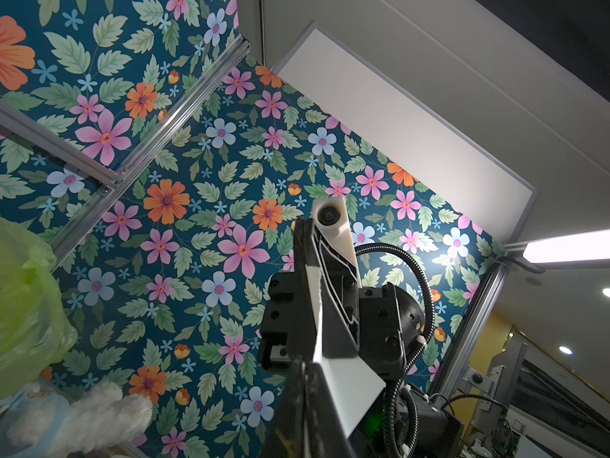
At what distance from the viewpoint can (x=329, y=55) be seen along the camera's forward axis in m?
0.90

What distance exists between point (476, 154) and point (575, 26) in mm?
1007

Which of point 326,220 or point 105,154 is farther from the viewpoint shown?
point 105,154

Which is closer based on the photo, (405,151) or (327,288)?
(327,288)

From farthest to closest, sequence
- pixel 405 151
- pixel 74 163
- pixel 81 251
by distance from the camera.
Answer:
pixel 405 151 → pixel 81 251 → pixel 74 163

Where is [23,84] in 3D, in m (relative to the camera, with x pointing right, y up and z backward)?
(-0.449, 0.217, -0.417)

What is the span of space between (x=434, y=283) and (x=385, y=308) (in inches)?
26.68

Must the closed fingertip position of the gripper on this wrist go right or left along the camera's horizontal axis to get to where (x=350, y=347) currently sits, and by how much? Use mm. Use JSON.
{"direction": "right", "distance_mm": 25}

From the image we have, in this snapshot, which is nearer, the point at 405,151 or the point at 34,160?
the point at 34,160

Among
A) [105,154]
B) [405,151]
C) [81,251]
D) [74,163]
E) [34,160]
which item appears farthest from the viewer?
[405,151]

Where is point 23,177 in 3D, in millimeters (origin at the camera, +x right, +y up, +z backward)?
(-541, 93, -501)

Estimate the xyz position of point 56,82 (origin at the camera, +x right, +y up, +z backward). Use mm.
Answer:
(-430, 238, -451)

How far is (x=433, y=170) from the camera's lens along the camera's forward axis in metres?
0.84

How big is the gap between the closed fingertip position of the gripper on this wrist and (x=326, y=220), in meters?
0.16

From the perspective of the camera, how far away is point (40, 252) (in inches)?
10.03

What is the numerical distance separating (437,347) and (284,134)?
29.45 inches

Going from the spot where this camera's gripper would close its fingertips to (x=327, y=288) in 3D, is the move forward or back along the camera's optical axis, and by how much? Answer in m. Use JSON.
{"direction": "forward", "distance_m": 0.048}

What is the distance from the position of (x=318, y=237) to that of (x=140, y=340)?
70.9 centimetres

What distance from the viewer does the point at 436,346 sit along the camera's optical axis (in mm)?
740

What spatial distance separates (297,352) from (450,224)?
0.82m

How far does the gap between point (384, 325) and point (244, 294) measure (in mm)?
576

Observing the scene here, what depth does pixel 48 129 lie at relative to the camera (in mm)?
486

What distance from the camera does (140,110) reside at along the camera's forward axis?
0.64 metres

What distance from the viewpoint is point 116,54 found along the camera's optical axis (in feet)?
1.66

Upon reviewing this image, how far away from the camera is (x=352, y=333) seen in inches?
6.29

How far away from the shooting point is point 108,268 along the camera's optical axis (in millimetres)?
673

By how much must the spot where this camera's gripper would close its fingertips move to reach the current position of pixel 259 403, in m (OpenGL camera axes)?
(-0.119, -0.374, -0.571)
